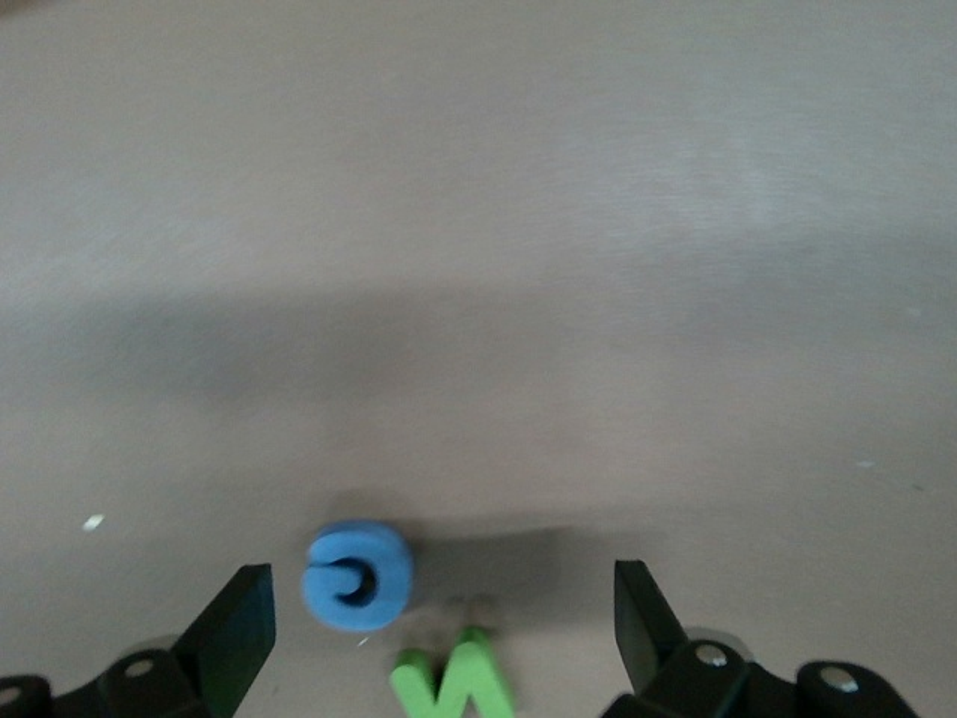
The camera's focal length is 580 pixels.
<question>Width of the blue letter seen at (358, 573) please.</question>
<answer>It's about 1.3 inches across.</answer>
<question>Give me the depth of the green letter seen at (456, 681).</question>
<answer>Its depth is about 6.7 inches.</answer>
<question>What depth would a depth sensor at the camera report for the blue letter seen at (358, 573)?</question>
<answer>It's roughly 6.5 inches from the lens.</answer>
